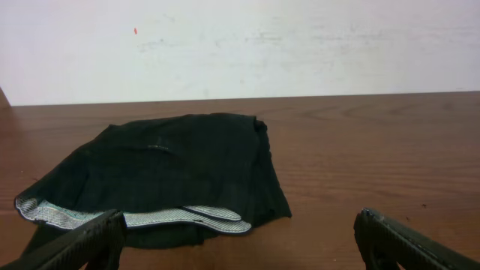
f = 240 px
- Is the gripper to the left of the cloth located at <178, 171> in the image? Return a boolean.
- False
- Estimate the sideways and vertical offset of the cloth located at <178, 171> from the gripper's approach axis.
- Left 7.5 centimeters and down 9.4 centimeters.
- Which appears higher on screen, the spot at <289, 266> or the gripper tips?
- The gripper tips.
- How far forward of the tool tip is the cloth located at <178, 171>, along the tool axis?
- 17.1 centimeters.
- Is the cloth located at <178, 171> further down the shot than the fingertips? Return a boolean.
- False.
